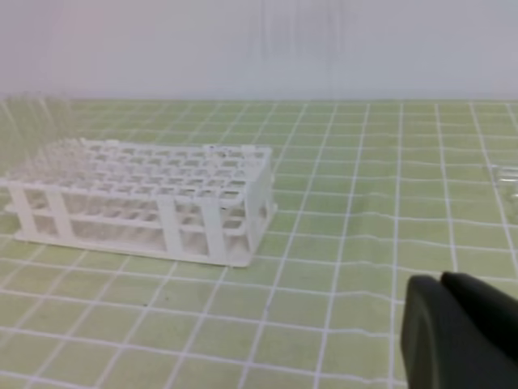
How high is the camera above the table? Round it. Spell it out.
Twenty-seven centimetres
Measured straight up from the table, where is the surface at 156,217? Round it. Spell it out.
Three centimetres
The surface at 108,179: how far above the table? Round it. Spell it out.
Six centimetres
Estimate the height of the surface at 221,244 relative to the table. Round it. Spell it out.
Two centimetres
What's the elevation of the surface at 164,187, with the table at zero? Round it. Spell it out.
Six centimetres
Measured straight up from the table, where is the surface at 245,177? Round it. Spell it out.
Seven centimetres
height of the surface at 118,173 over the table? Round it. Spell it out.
Six centimetres
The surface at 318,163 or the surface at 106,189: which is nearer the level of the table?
The surface at 318,163
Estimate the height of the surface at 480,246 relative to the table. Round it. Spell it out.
Zero centimetres
